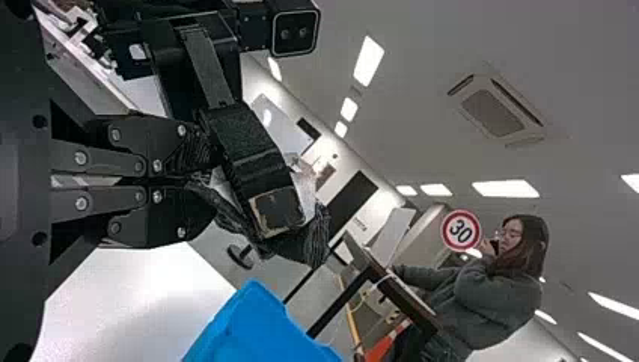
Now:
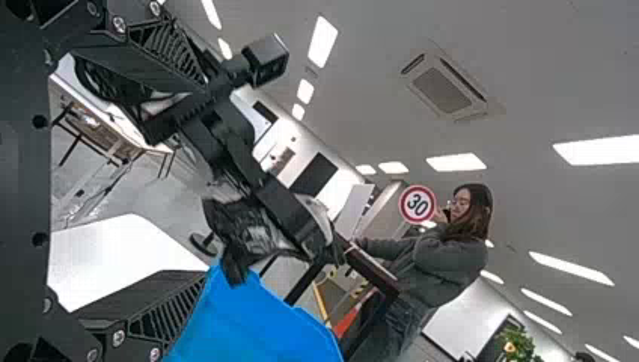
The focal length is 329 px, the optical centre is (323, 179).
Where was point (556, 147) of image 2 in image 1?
[626, 178]
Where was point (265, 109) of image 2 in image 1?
[309, 126]
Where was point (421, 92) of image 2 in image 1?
[469, 114]
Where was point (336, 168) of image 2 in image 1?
[377, 187]
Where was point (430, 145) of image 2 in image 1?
[478, 169]
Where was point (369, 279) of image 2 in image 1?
[405, 312]
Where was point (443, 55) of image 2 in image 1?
[496, 76]
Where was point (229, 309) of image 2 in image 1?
[249, 339]
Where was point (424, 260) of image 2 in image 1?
[466, 295]
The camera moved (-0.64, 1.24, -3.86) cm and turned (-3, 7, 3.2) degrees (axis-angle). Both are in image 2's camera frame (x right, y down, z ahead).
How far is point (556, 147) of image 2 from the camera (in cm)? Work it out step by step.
Same point in image 1: (626, 178)
Lens distortion: small
With the camera's turn undone = (626, 178) rotated by (3, -7, -3.2) degrees = (559, 147)
Disparity in x = 559 - 556 = 3 px, too small to triangulate
Depth by eye ~ 275.7 cm
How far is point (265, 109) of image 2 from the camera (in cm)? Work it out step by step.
Same point in image 1: (309, 126)
Lens distortion: small
With the camera's turn undone = (309, 126) rotated by (3, -7, -3.2) degrees = (264, 109)
Disparity in x = 264 - 265 = -1 px, too small to triangulate
Depth by eye ~ 693.6 cm
